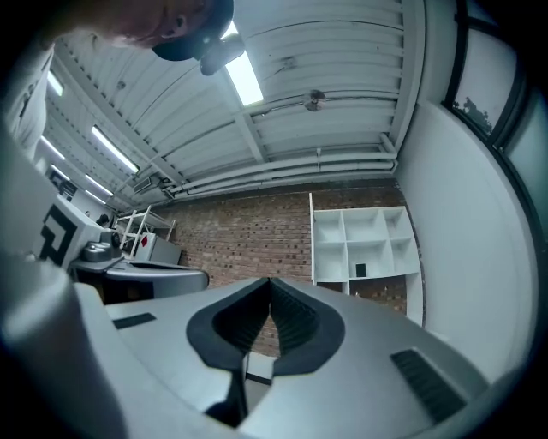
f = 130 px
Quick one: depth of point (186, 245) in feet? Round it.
It's about 6 ft away.
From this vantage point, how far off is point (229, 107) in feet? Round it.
Roughly 3 ft.
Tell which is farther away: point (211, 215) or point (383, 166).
That would be point (211, 215).
